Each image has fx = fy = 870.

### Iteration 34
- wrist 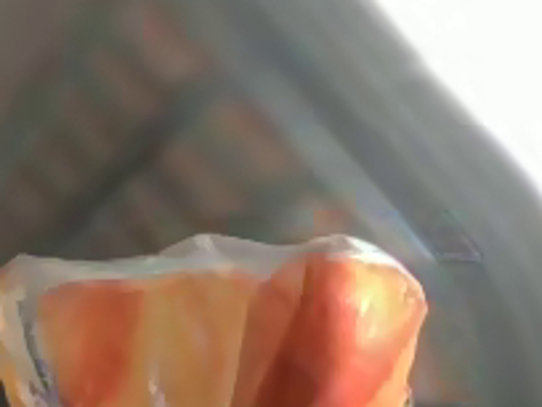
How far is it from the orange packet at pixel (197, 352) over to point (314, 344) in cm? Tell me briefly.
Close to 1.7 centimeters.
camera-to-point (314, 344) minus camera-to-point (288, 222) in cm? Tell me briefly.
-13.7 centimeters.
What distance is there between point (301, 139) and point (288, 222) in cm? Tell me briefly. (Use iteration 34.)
roughly 2.5 centimeters

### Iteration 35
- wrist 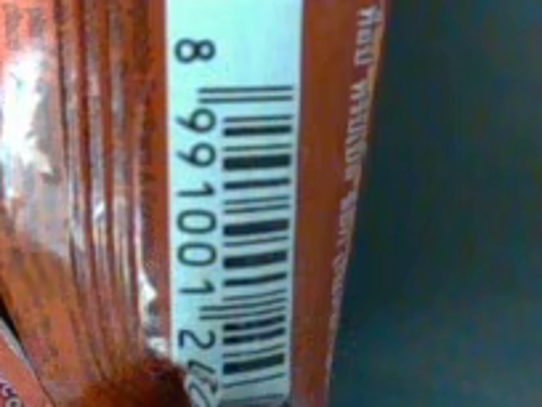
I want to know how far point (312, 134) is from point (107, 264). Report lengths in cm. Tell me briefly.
Just about 1.9 centimeters.

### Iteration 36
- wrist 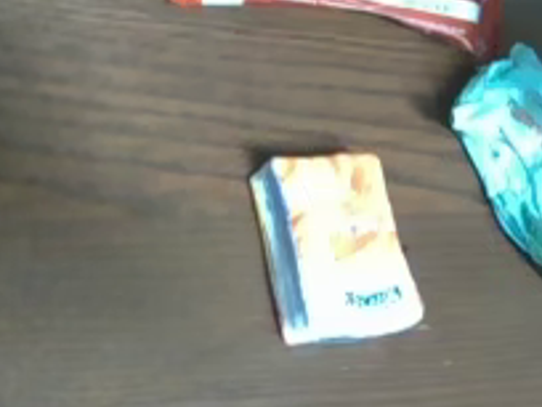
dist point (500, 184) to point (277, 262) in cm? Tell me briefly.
That's roughly 12.3 centimeters.
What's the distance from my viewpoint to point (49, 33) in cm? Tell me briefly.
Approximately 36.1 centimeters.
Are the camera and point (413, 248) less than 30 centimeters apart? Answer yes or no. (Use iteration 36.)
No

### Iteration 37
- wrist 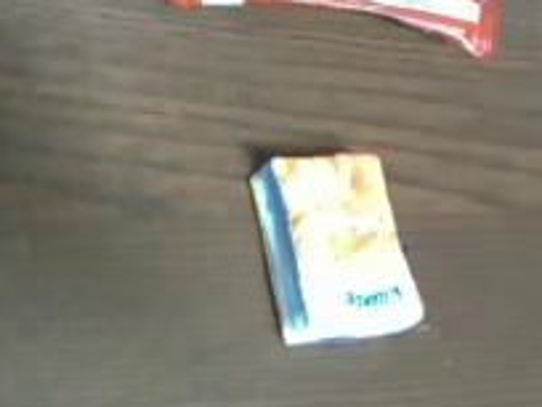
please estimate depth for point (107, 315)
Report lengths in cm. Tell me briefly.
33.0 centimeters.
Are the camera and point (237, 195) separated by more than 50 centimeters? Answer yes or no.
No
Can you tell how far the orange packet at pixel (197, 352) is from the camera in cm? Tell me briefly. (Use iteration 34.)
Approximately 8.7 centimeters.
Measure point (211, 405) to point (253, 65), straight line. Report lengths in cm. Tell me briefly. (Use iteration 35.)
2.8 centimeters
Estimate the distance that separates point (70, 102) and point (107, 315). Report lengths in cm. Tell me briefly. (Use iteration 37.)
Just about 9.1 centimeters.
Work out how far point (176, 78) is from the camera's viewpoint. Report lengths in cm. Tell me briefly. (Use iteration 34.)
23.6 centimeters, roughly.
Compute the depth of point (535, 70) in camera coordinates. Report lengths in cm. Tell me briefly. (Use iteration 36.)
42.3 centimeters or so.
